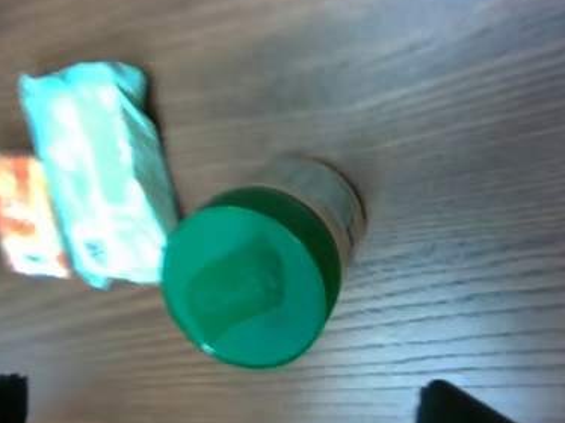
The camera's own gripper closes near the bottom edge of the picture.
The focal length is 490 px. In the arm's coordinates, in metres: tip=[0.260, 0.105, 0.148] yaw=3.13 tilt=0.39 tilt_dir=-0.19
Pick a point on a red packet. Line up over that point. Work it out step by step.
Red packet: at (8, 172)
Going straight down, the gripper lands at: (315, 247)
Error right in the picture ≈ -0.193 m
Error up in the picture ≈ -0.008 m (measured parallel to the ground, though from here the point appears above the landing spot)
Picture right, in the arm's axes = (cos(yaw), sin(yaw)) = (cos(3.13), sin(3.13)) = (-1.000, 0.012)
Picture up, in the arm's axes = (-sin(yaw), cos(yaw)) = (-0.012, -1.000)
Move = error right · picture right + error up · picture up = -0.193 · (-1.000, 0.012) + (-0.008) · (-0.012, -1.000) = (0.193, 0.006) m
Goal = tip + move = (0.260, 0.105) + (0.193, 0.006) = (0.453, 0.111) m
Distance to move = √(0.193² + 0.006²) = 0.193 m
Lined up already (within 0.02 m)? 0.193 ≥ 0.02, so no
